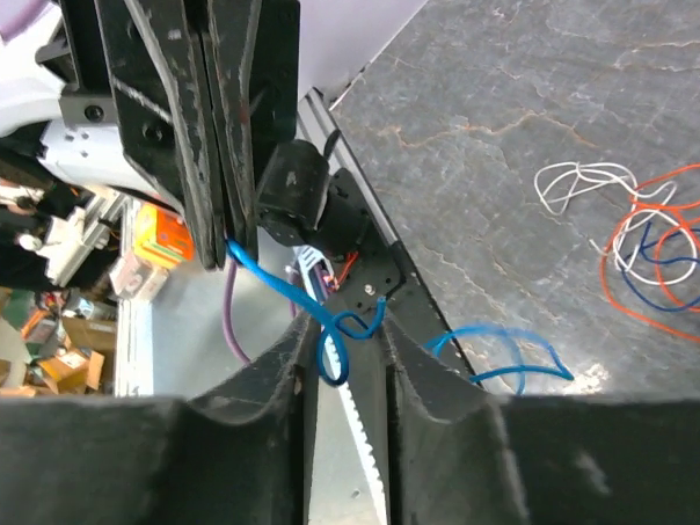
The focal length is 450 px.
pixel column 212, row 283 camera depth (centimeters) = 69.0
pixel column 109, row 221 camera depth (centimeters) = 119.6
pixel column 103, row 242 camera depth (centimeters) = 122.3
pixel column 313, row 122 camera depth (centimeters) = 66.8
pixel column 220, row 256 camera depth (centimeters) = 11.8
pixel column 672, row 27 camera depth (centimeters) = 35.3
